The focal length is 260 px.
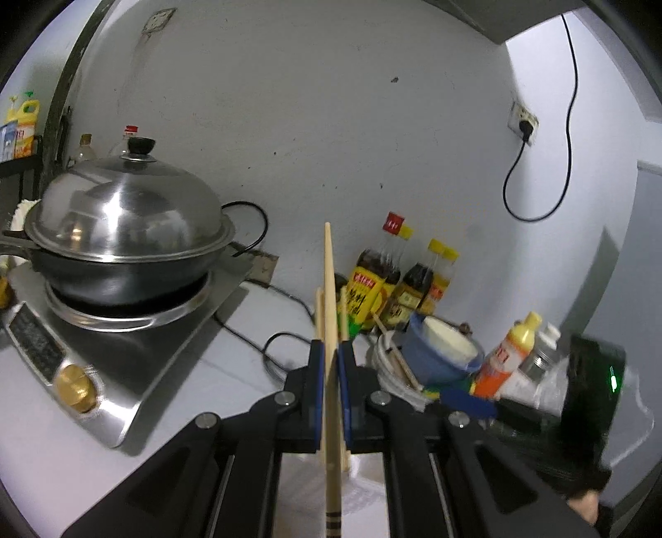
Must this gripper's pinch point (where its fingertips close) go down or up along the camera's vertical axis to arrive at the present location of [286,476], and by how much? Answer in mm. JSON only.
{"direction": "down", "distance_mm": 127}

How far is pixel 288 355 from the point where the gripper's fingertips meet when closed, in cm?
30.1

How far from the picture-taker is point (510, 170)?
0.42m

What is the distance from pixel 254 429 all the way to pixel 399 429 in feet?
0.14

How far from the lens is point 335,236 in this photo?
543mm

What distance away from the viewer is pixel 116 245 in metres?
0.18

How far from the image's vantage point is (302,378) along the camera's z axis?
0.10 metres

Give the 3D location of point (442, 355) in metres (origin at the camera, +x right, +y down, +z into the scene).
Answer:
(0.176, 0.113, 0.351)

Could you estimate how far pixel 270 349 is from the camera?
408 millimetres

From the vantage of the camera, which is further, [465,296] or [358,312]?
[465,296]

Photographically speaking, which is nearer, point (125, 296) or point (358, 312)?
point (125, 296)

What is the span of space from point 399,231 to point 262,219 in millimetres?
288

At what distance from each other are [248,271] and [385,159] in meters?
0.35

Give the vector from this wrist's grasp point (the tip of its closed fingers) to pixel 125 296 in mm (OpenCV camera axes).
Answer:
(-204, -21, 66)

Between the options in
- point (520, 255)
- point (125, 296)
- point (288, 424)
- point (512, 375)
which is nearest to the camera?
point (288, 424)

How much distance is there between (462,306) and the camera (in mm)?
598

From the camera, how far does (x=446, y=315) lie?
61.1 cm

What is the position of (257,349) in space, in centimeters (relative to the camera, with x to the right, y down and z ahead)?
(-11.3, 11.0, 39.2)

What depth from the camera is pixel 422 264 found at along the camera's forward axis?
1.682ft

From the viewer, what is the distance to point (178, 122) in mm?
431

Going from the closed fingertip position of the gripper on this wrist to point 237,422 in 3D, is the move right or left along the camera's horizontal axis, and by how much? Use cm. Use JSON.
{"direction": "left", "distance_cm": 2.8}

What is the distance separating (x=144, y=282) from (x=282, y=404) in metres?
0.21

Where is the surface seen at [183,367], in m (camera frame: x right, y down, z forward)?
(-0.200, 0.118, 0.298)

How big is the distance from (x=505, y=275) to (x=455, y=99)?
17.97 inches

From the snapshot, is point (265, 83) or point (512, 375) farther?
point (265, 83)

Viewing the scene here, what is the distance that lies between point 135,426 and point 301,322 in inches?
14.59

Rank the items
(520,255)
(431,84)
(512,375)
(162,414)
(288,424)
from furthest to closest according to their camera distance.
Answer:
(520,255) → (431,84) → (512,375) → (162,414) → (288,424)
